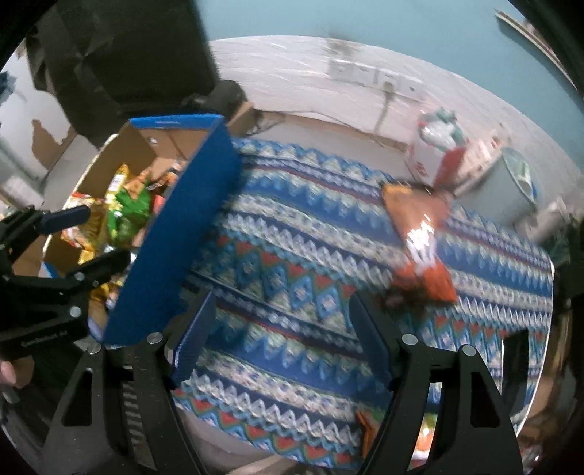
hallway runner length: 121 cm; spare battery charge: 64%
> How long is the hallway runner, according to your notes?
The hallway runner is 121 cm long.
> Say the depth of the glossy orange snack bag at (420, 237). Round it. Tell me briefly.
Depth: 0.20 m.
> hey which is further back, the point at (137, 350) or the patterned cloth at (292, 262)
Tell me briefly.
I'd go with the patterned cloth at (292, 262).
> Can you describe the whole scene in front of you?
I'm looking down at a surface covered with a patterned cloth, with an open box full of colourful packages on the left and a few more packages lying on the cloth. Along the back there is a power strip, plus some containers and wrapped items towards the right. Another black robot arm reaches in from the left, and my own gripper jaws are at the bottom.
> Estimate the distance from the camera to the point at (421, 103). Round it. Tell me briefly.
It's roughly 0.58 m from the lens.
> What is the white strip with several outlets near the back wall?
A power strip.
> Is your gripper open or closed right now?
It's open.
